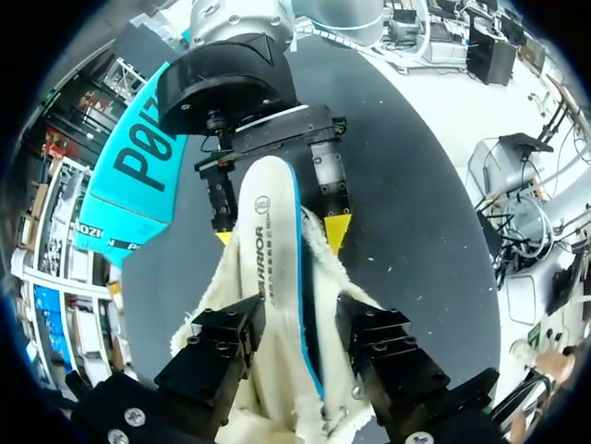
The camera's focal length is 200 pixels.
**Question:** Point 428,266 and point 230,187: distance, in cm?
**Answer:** about 18.2cm

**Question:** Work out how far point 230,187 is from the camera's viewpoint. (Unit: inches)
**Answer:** about 6.5in

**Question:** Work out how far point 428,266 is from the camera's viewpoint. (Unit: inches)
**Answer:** about 5.2in

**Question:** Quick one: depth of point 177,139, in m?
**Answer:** about 0.301m

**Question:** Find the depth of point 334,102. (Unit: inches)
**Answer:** about 8.3in

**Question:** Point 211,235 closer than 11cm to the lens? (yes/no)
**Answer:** no

